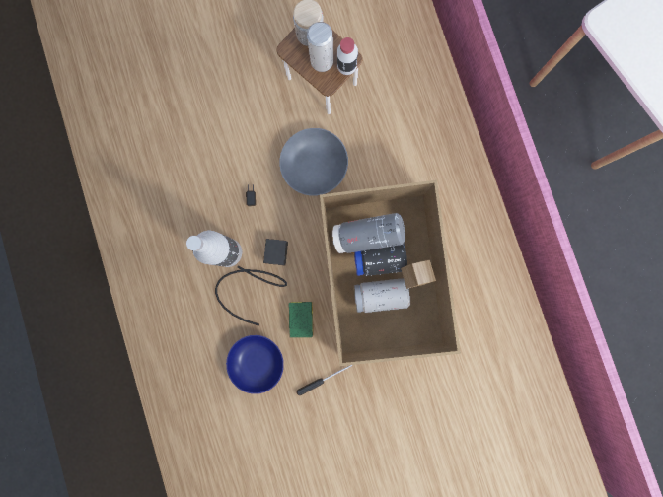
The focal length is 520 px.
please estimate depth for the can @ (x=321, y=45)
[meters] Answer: About 1.06 meters.
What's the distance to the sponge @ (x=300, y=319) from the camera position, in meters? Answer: The depth is 1.27 meters.
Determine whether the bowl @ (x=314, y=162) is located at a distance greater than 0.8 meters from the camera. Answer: Yes
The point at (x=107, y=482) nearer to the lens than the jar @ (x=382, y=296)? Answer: Yes
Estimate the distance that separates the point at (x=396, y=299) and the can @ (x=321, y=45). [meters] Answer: 0.59 meters
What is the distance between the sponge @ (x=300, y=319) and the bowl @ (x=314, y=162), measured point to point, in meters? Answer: It comes to 0.40 meters.
